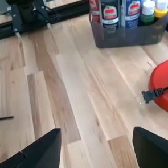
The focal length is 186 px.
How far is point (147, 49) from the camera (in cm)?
47.9
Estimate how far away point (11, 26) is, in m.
0.627
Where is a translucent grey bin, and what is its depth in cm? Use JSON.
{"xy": [125, 36], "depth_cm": 47.4}
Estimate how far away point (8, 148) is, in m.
0.362
